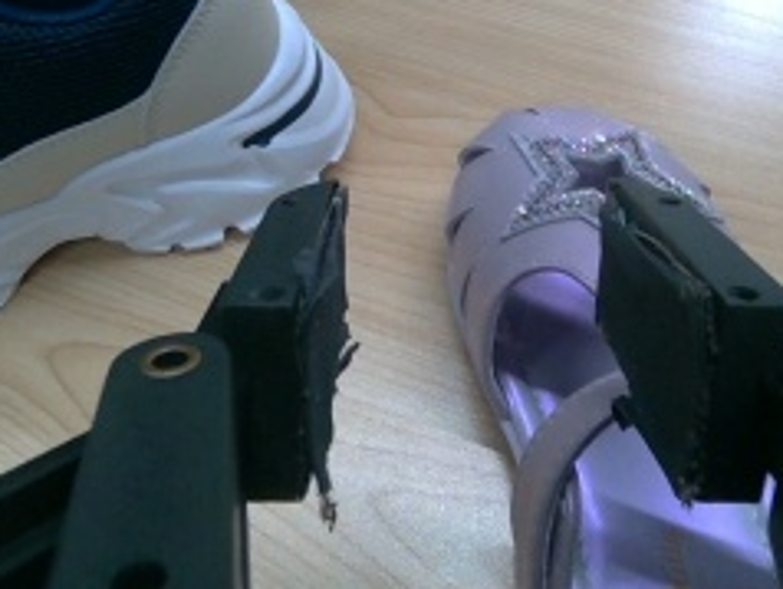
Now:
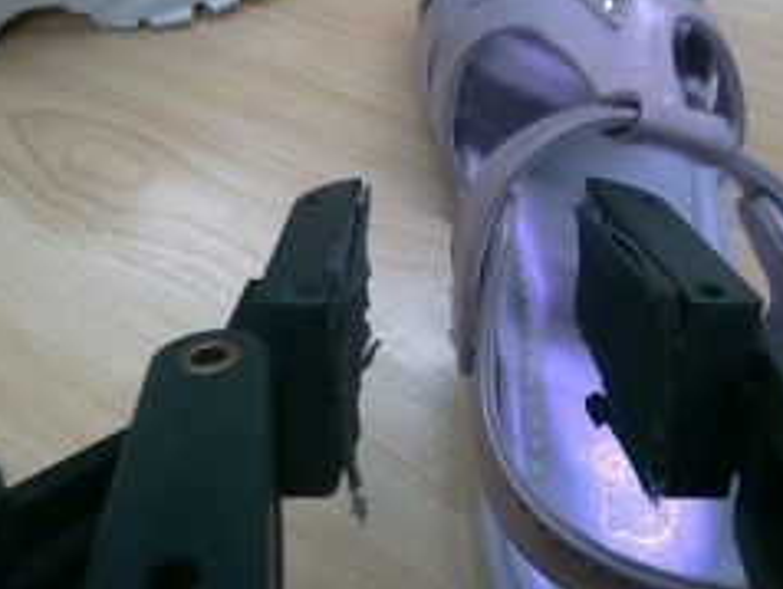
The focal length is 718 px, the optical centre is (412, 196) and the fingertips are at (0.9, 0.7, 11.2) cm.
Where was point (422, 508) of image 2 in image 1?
out of view
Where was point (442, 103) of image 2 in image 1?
[479, 333]
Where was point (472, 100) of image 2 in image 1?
[506, 325]
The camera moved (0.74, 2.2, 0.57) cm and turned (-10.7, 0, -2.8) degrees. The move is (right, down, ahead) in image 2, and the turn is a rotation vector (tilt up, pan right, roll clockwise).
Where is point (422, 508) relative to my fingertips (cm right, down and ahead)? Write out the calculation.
In image 1: out of view, so can't triangulate
Estimated depth ≈ 14.1 cm
Right of the camera = (x - centre x) × depth / focal length = (422 - 412) × 14.1 / 718 = 0.2 cm
Down from the camera = (y - centre y) × depth / focal length = (508 - 196) × 14.1 / 718 = 6.1 cm
Offset = (right, down, depth) - fingertips = (0.2, 6.1, 14.1) - (0.9, 0.7, 11.2) = (-0.7, 5.4, 2.9) cm
Between the fingers? no
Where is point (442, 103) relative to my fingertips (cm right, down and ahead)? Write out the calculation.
In image 1: (479, 333)
Lens distortion: small
Without the rotation = (479, 333) rotated by (10.7, 0, 2.8) degrees = (474, 200)
Disparity in y = 200 - 103 = 97 px
Pixels from centre = 200 - 196 = 4 px
Depth = (focal length × move down - pixels from centre × move ahead) / disparity = (718 × 2.2 - 4 × 0.57) / 97 = (1579.6 - 2.28) / 97 = 1577.32 / 97 = 16.3 cm
Right of the camera = (x - centre x) × depth / focal length = (442 - 412) × 16.3 / 718 = 0.7 cm
Down from the camera = (y - centre y) × depth / focal length = (103 - 196) × 16.3 / 718 = -2.1 cm
Offset = (right, down, depth) - fingertips = (0.7, -2.1, 16.3) - (0.9, 0.7, 11.2) = (-0.2, -2.8, 5.1) cm
Between the fingers? no
